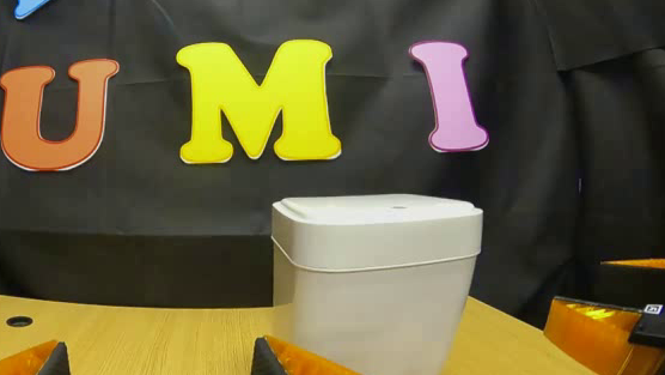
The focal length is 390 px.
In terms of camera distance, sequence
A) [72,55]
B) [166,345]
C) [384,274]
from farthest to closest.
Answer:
[72,55]
[166,345]
[384,274]

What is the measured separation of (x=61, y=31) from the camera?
630mm

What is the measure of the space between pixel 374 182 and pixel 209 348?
48.5 cm

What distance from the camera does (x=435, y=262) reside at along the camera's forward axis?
32.5 centimetres

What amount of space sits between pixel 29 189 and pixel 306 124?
60.8cm

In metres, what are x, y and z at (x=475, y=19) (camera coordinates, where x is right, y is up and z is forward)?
(0.427, 0.468, 0.882)

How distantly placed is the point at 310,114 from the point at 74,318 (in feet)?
2.127

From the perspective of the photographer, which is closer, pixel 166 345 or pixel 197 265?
pixel 166 345

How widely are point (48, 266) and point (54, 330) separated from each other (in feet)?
0.683

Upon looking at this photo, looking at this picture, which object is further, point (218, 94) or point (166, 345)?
point (218, 94)

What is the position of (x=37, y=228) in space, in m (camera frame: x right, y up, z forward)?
(-0.586, -0.101, 0.601)

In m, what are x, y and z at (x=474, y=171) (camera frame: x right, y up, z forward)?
(0.347, 0.039, 0.877)

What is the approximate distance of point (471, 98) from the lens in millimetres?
865

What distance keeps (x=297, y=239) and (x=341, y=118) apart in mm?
532

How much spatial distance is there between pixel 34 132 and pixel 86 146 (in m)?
0.131

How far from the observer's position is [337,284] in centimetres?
30.3

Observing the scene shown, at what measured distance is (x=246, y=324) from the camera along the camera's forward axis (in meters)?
0.637

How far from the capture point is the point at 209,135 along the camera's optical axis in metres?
0.727

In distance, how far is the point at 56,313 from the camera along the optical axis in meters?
0.536

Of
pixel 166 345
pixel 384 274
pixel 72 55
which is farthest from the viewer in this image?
pixel 72 55

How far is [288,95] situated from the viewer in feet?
2.535

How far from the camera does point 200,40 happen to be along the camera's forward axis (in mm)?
733
